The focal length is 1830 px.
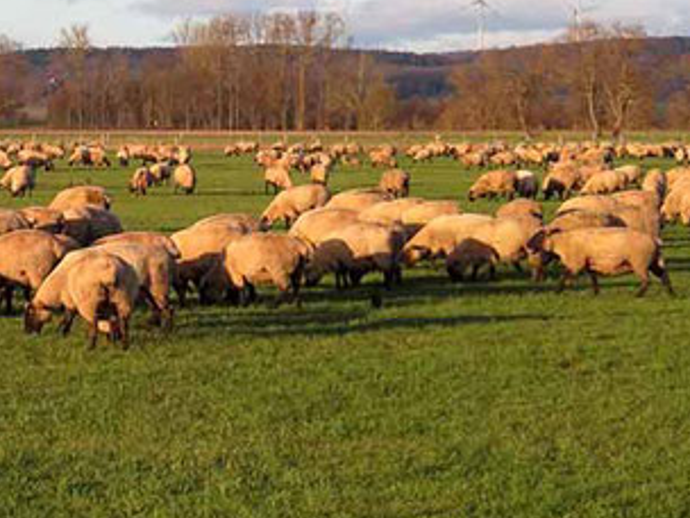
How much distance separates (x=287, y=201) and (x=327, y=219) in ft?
28.6

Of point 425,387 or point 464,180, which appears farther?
point 464,180

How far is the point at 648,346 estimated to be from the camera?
54.6 feet

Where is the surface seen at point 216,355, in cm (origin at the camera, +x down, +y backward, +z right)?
(83, -1575, -112)

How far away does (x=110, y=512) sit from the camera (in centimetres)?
1010

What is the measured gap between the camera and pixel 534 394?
13974 millimetres

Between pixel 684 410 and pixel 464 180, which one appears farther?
pixel 464 180

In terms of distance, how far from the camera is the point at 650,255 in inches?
835

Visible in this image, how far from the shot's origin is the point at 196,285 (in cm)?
1984

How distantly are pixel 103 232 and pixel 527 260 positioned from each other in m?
5.67

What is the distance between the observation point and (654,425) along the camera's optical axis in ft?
41.6

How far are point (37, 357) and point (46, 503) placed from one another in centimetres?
536

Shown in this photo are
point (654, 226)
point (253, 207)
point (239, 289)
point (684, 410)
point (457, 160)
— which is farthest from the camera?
point (457, 160)

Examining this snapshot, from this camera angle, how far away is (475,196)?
154 feet

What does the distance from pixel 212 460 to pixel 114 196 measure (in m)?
37.1

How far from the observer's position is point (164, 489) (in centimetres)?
1061

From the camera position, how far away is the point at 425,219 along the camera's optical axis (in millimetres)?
25605

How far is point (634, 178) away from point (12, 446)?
1473 inches

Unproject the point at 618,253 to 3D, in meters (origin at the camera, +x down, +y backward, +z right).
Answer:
(-0.07, -21.28, 3.13)

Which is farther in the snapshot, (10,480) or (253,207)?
(253,207)

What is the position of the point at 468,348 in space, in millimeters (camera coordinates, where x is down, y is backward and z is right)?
(796, -16401, 1088)

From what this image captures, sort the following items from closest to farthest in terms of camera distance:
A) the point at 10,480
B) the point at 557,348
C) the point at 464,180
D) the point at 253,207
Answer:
the point at 10,480, the point at 557,348, the point at 253,207, the point at 464,180

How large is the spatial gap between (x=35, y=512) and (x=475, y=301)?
10.8 metres
